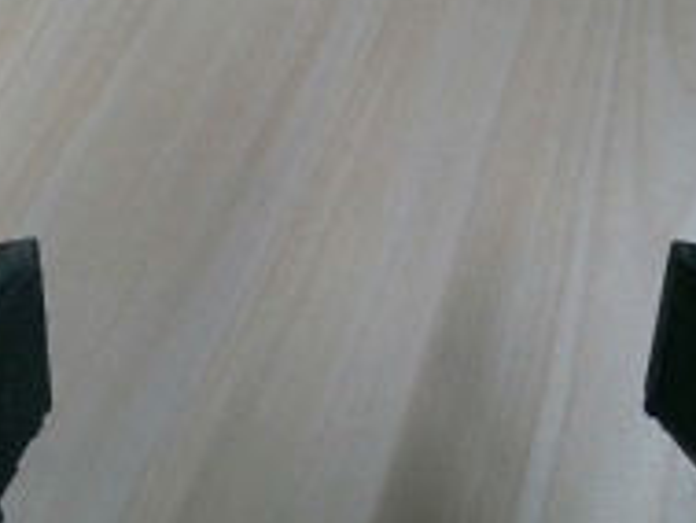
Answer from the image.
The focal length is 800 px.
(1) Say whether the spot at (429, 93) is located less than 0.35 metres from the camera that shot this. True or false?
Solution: true
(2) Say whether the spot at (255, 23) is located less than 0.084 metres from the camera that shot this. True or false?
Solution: false
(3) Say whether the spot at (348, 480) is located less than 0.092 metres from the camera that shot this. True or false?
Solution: false
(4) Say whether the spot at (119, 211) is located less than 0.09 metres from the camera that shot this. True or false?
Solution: false
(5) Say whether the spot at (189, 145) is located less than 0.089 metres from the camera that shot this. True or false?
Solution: false
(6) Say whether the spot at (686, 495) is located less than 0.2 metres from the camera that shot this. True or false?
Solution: true
